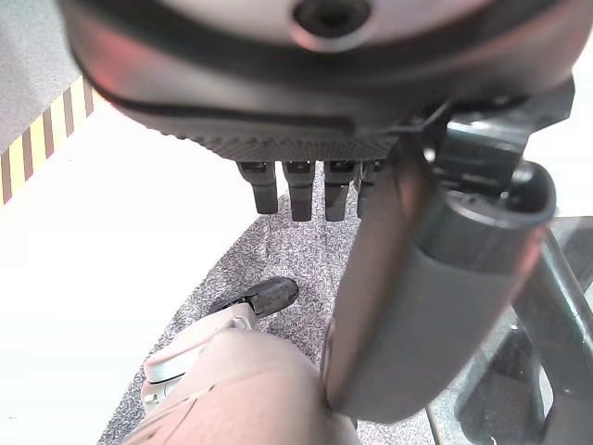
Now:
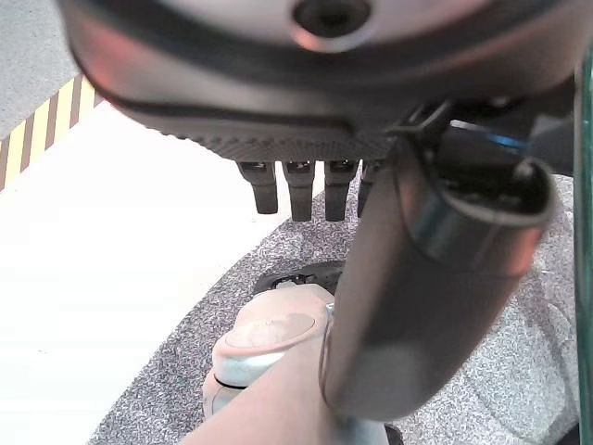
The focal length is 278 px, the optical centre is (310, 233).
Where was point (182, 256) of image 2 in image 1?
[135, 302]
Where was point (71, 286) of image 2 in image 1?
[32, 351]
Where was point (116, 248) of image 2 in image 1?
[70, 308]
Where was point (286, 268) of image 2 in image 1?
[233, 293]
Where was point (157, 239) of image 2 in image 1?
[108, 292]
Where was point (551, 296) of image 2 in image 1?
hidden
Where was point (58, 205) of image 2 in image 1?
[6, 278]
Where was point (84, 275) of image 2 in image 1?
[43, 338]
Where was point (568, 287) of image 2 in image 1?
hidden
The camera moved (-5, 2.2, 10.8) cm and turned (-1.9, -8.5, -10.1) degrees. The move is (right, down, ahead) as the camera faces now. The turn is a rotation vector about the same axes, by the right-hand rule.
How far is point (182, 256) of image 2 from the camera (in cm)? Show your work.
Match in image 1: (135, 302)
Lens distortion: small
Corrected for the turn = (135, 302) rotated by (1.9, 8.5, 10.1) degrees = (181, 262)
Shift in y = 262 - 256 = 6 px, too small to triangulate
Estimated depth ≈ 51.3 cm
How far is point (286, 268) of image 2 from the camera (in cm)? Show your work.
Match in image 1: (233, 293)
Lens distortion: small
Corrected for the turn = (233, 293) rotated by (1.9, 8.5, 10.1) degrees = (268, 271)
Shift in x = 268 - 286 = -18 px
Pixels from centre = 268 - 310 = -42 px
Depth = (focal length * move right - pixels from centre * move ahead) / shift = (278 * (-5) - (-42) * 10.8) / (-18) = (-1390 - (-453.6)) / (-18) = -936.4 / (-18) = 52.0 cm
